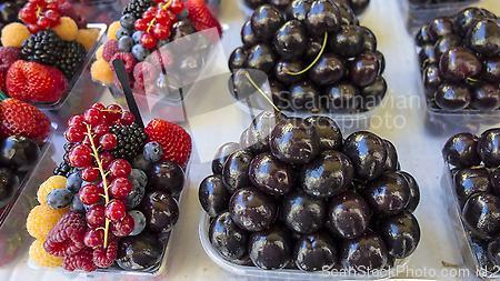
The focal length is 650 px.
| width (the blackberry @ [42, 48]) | 23 millimeters |
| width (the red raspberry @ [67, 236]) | 18 millimeters |
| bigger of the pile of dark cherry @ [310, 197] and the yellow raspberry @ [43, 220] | the pile of dark cherry |
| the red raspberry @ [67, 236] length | 26 millimeters |
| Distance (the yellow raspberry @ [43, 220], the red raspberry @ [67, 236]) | 22 millimeters |
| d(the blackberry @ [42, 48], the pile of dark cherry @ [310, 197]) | 217 millimeters |
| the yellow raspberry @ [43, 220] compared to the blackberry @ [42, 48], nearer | the yellow raspberry |
